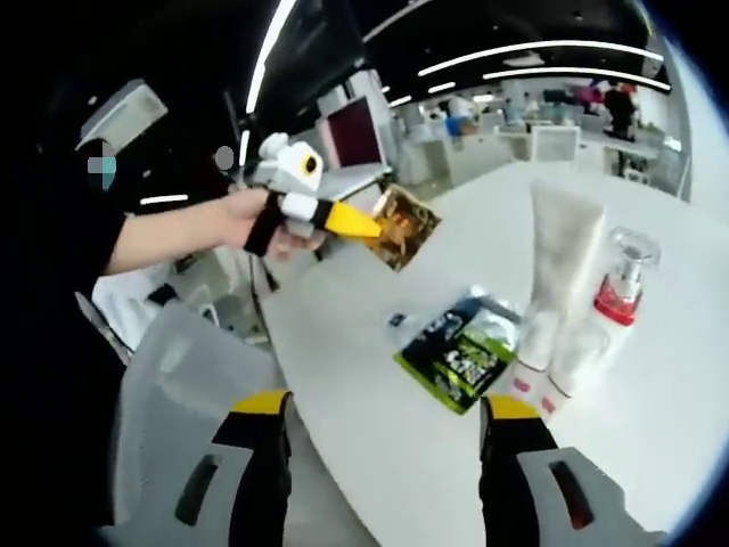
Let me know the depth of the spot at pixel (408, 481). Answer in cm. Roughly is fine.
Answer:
16 cm
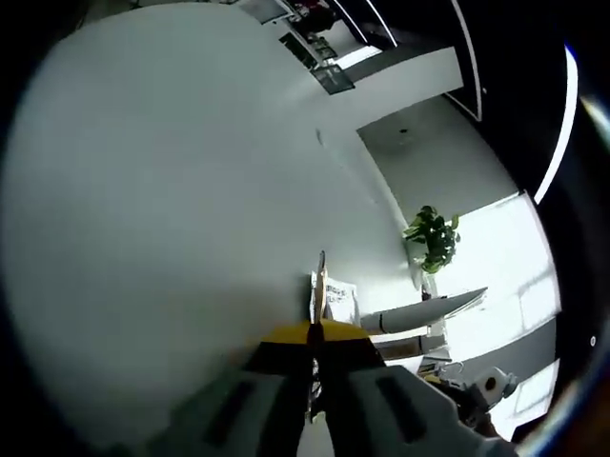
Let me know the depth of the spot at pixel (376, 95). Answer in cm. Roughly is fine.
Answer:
221 cm
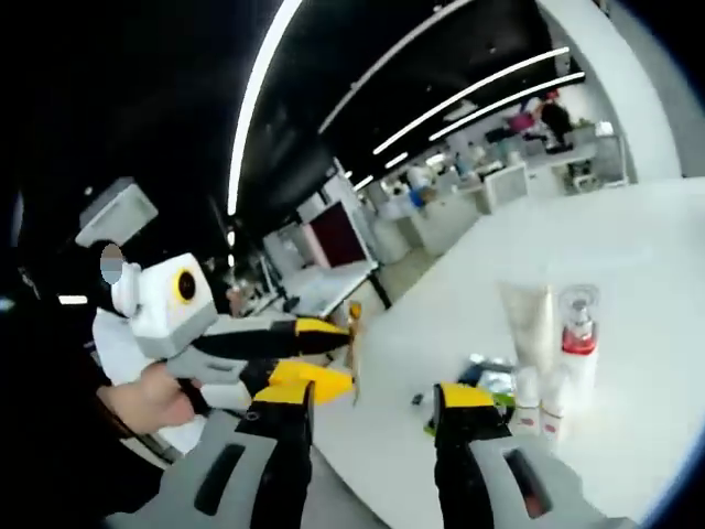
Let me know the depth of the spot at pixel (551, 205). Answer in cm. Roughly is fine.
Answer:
72 cm
